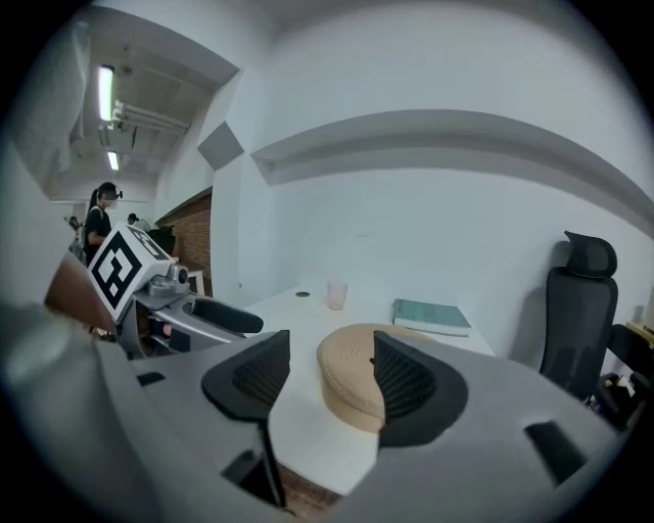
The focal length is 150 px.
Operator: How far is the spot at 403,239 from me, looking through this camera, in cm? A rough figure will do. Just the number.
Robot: 57
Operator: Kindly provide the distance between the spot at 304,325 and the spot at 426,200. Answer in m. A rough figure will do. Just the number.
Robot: 0.63
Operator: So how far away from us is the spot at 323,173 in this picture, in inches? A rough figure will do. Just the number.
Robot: 28
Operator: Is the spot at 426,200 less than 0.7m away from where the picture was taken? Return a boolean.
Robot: True
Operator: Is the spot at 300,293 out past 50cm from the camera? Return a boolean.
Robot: True
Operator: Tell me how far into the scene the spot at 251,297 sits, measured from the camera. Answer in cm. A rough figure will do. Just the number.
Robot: 84
